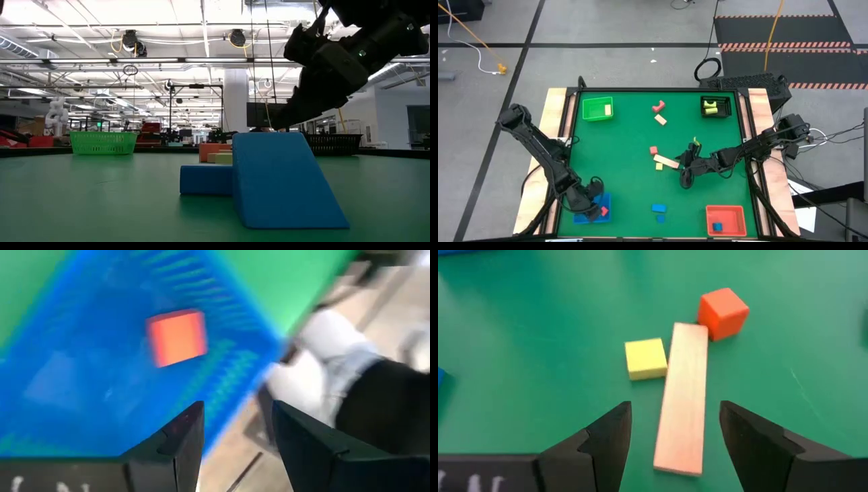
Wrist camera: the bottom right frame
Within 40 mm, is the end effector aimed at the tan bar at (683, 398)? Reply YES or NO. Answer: YES.
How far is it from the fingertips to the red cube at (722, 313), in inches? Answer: 4.0
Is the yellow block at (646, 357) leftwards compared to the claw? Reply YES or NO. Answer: YES.
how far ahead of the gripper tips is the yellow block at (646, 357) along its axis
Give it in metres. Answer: 0.066
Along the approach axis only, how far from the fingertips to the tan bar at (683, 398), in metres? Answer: 0.043
